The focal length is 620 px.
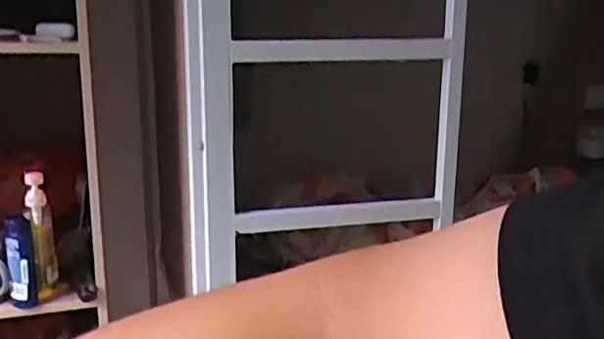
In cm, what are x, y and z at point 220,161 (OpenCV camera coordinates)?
(-12.6, -1.3, 95.6)

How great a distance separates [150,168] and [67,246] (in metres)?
0.52

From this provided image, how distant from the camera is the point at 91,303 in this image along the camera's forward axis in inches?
47.74

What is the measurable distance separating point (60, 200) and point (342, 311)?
1255mm

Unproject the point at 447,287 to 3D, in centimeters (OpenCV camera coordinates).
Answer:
(5.7, 4.6, 24.5)

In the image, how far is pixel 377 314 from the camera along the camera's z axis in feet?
0.83

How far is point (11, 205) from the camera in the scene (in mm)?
1359

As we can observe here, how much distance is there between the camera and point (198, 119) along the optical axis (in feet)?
3.17

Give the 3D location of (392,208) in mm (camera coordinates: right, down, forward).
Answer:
(148, 63, 1016)

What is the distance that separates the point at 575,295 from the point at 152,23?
1.89 m

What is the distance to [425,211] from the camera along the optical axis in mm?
1043

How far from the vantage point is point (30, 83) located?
1.16m

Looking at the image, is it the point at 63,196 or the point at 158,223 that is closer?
the point at 63,196

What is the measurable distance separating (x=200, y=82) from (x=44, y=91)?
388mm

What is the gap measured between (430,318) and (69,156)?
1.16m

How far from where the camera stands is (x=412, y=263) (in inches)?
10.29

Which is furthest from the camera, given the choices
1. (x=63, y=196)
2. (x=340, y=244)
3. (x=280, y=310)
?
(x=340, y=244)

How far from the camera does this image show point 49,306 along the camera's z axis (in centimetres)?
119.5

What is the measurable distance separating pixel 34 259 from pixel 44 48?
40.6 cm

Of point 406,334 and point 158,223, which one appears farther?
point 158,223

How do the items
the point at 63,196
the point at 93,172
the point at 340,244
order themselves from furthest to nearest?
the point at 340,244 → the point at 63,196 → the point at 93,172

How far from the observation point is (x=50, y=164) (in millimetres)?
1303

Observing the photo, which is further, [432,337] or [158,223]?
[158,223]
